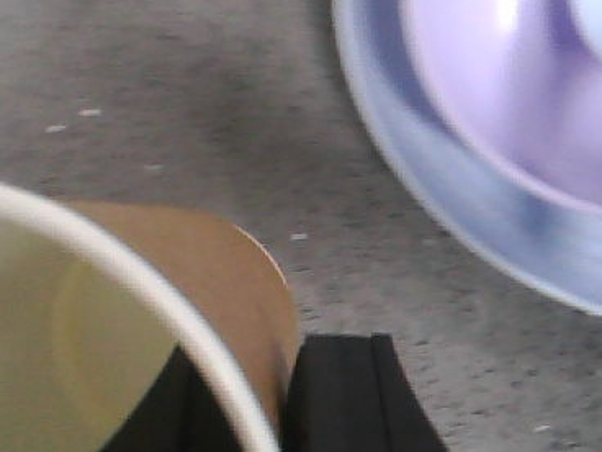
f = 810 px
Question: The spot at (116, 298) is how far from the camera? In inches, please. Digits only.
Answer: 6.6

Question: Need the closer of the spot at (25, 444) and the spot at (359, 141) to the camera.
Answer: spot at (25, 444)

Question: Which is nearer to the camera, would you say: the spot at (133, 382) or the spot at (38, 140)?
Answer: spot at (133, 382)

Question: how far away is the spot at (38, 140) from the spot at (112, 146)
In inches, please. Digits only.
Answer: 1.2

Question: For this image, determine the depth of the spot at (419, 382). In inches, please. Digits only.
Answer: 10.5

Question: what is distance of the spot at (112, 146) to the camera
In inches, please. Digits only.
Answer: 11.7

